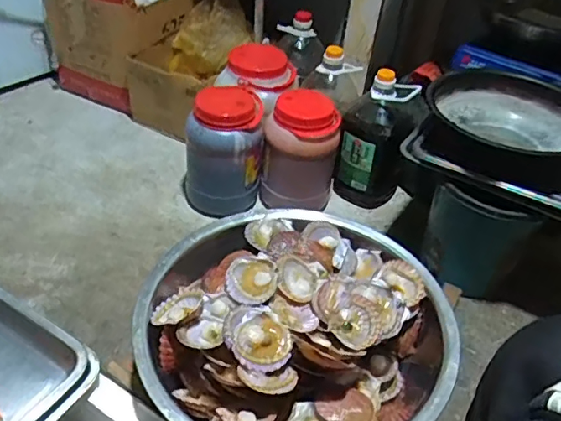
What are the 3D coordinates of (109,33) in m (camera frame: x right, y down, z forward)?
(-0.484, -0.502, 1.503)

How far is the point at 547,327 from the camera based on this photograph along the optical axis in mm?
462

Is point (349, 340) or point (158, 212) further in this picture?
point (158, 212)

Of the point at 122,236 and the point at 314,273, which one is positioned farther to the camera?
the point at 122,236

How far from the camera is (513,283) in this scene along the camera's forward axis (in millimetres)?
1260

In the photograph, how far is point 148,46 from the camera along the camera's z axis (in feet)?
5.207

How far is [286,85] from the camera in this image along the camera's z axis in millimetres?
1361

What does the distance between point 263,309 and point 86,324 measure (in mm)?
601

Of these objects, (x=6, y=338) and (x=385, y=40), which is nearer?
(x=6, y=338)

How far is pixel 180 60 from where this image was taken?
154.9 centimetres

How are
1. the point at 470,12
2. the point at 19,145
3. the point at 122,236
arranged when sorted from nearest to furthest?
the point at 122,236 → the point at 470,12 → the point at 19,145

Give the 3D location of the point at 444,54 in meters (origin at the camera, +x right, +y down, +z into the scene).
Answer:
(0.493, -0.469, 1.601)

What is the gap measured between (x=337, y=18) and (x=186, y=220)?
0.819 metres

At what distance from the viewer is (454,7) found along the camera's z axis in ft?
4.436

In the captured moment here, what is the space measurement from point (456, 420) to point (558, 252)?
524mm

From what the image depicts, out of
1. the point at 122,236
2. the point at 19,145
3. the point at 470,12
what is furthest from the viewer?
the point at 19,145

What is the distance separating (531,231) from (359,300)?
0.718m

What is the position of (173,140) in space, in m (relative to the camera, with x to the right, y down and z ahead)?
(-0.311, -0.203, 1.540)

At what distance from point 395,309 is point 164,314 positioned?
0.279 m

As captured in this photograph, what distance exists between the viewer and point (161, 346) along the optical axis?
2.026 feet

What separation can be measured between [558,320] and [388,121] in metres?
0.836

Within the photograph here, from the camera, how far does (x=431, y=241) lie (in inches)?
48.70

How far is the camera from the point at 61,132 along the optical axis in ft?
5.202
